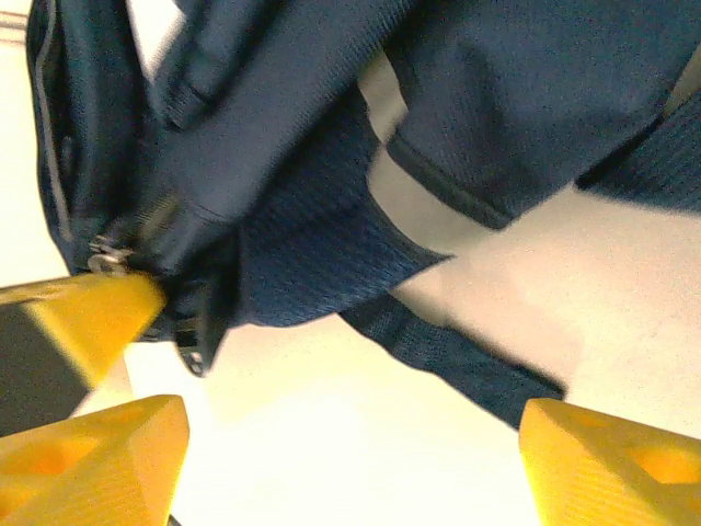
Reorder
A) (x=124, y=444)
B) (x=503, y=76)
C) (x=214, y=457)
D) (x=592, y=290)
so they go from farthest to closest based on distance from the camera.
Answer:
(x=214, y=457) → (x=592, y=290) → (x=503, y=76) → (x=124, y=444)

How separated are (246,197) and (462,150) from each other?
0.225 feet

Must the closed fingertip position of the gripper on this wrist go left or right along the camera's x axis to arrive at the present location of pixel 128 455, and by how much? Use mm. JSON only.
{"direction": "left", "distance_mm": 38}

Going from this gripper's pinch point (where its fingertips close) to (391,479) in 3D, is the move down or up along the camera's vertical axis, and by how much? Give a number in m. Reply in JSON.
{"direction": "down", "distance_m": 0.077}

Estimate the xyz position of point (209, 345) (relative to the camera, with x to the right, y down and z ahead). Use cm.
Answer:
(-5.5, 3.4, 17.0)

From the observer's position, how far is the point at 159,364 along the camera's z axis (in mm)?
470

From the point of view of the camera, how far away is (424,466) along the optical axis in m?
0.198

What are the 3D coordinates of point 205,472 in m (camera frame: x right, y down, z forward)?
(-0.143, 0.214, 0.431)

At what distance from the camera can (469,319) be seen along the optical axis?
16.5 cm

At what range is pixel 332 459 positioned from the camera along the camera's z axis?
0.254 metres

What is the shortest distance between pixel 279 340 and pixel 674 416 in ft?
0.659

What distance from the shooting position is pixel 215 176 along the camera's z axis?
13.6cm

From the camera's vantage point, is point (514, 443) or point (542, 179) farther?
point (514, 443)

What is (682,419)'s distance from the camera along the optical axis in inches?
4.70

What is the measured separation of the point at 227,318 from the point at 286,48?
10.7 centimetres

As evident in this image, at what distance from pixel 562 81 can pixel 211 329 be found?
14.3cm

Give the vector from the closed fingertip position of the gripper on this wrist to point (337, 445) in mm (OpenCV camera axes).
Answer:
(-7, 72, 153)

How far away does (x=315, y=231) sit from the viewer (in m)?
0.144

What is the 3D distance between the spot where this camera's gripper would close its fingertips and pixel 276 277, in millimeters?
69

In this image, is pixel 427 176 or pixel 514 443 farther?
pixel 514 443

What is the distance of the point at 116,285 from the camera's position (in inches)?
6.09

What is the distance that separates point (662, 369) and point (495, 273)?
0.181 ft

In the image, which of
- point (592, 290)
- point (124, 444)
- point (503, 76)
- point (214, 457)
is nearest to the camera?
point (124, 444)

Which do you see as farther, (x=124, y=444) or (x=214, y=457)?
(x=214, y=457)

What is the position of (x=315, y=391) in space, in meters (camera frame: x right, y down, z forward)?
(-0.018, 0.076, 0.251)

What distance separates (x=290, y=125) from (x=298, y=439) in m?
0.224

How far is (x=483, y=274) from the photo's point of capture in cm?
15.6
